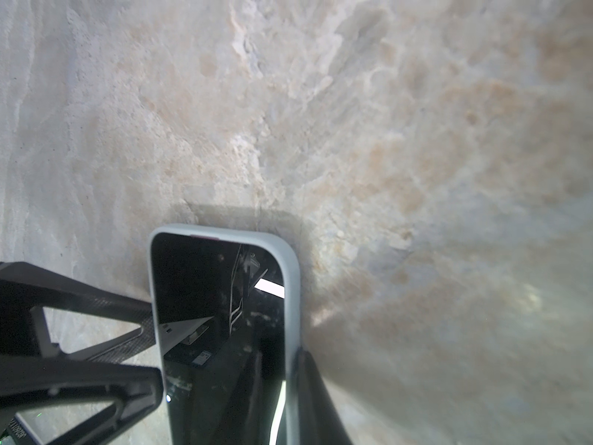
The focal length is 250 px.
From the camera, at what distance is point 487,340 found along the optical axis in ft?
0.247

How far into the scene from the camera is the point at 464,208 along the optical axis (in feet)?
0.238

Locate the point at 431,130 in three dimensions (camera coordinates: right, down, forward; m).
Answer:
(0.037, -0.024, 0.072)

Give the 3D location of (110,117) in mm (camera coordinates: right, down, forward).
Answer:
(-99, -52, 125)

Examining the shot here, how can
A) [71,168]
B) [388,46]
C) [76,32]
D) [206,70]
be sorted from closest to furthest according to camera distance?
[388,46] < [206,70] < [76,32] < [71,168]

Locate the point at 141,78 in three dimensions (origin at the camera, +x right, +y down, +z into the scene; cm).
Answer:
(-7.3, -6.3, 11.2)

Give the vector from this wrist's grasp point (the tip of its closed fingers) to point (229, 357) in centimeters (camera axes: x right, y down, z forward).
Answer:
(-2.2, 0.4, 1.2)

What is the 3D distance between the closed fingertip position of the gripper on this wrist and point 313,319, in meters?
0.021

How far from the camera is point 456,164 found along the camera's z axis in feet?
0.235

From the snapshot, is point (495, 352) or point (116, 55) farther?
point (116, 55)

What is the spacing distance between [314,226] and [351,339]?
41mm

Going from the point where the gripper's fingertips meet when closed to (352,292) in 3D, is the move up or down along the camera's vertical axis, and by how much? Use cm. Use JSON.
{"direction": "up", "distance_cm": 2.8}

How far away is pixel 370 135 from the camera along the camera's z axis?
0.258 ft

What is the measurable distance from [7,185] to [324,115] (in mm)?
271

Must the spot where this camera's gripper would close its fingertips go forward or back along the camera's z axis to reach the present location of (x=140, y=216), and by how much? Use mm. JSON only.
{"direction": "forward", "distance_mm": 34}

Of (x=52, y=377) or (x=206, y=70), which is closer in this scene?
(x=52, y=377)

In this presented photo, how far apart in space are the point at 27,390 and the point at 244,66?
121mm

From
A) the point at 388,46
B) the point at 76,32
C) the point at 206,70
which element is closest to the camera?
the point at 388,46

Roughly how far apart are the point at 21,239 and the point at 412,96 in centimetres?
29.6

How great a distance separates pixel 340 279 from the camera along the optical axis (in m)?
0.090

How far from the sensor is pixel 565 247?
0.066 m

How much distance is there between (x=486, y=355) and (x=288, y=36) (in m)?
0.110

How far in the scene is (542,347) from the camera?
0.071 m

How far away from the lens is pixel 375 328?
0.288ft

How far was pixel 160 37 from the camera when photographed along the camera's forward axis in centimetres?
10.4

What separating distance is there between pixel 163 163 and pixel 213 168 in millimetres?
31

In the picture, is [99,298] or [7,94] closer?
[99,298]
